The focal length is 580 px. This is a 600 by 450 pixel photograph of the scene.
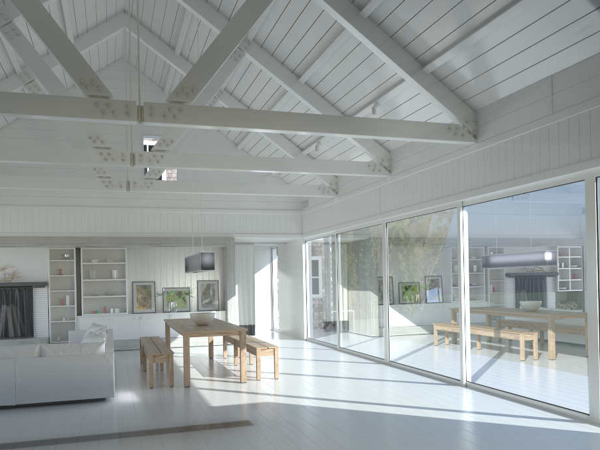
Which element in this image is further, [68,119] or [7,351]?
[7,351]

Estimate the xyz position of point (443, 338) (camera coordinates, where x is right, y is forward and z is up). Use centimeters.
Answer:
(199, 793, -157)

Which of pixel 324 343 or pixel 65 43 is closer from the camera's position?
pixel 65 43

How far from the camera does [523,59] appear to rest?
20.2 ft

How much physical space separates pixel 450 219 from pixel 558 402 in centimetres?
281

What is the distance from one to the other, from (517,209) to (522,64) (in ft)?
5.07

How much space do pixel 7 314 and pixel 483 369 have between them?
32.0 feet

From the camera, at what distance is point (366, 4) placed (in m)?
6.86

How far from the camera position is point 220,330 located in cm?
794

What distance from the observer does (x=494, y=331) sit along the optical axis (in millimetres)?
6959

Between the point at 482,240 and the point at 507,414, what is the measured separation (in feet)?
7.33

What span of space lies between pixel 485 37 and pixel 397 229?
145 inches

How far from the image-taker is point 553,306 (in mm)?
6041

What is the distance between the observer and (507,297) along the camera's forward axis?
675 centimetres

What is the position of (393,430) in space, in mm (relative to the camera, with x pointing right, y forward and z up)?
(880, 5309, -1925)

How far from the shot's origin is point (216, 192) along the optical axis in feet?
35.9

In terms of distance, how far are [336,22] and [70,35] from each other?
5.05 m

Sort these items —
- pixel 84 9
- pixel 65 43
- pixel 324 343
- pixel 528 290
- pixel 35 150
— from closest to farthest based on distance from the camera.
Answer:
pixel 65 43
pixel 528 290
pixel 35 150
pixel 84 9
pixel 324 343

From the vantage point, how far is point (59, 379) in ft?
22.0

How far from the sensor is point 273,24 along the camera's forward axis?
835 centimetres

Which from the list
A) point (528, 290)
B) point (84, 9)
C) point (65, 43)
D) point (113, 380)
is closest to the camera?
point (65, 43)

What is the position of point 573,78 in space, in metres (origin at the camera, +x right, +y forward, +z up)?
(2.66, 5.84, 1.42)

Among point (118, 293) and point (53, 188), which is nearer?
point (53, 188)
